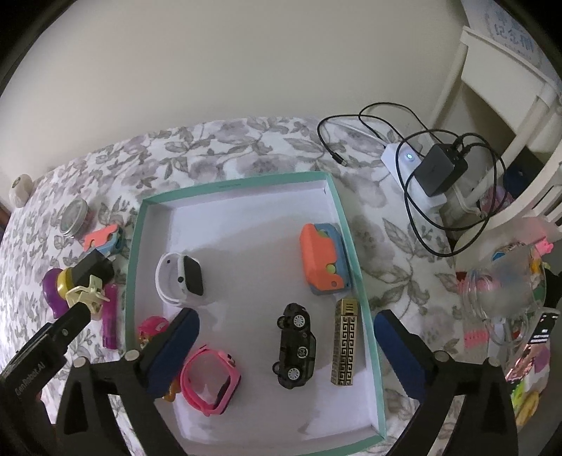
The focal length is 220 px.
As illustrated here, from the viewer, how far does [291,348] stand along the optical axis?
0.518 ft

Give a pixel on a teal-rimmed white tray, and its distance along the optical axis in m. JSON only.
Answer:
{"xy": [235, 185], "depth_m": 0.235}

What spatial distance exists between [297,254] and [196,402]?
6.95 inches

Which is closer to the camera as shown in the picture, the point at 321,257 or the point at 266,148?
the point at 321,257

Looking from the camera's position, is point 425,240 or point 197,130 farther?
point 197,130

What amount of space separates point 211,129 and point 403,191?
1.062 feet

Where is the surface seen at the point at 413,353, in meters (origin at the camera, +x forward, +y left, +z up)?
(0.067, -0.051, -0.042)

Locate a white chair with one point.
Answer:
[509,88]

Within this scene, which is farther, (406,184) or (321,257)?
(406,184)

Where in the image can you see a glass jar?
(502, 291)

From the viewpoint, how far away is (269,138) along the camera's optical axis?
0.999 ft

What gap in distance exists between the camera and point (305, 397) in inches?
6.45

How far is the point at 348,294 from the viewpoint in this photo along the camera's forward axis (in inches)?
8.04

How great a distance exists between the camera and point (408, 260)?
22.4 centimetres

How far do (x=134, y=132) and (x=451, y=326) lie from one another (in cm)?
64.3

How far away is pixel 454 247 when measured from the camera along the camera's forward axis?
9.20 inches

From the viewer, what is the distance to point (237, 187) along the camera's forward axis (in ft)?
0.78

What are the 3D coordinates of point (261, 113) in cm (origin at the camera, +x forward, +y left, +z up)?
(35.1, 4.3, 25.4)

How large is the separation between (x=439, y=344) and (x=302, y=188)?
24.9 cm

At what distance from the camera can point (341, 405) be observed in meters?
0.16

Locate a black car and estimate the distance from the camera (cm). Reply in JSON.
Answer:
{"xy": [295, 346], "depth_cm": 15.7}

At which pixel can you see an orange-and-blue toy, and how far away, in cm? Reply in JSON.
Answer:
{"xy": [321, 260], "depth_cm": 19.8}

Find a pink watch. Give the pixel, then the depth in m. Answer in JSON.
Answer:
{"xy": [210, 382], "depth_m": 0.167}
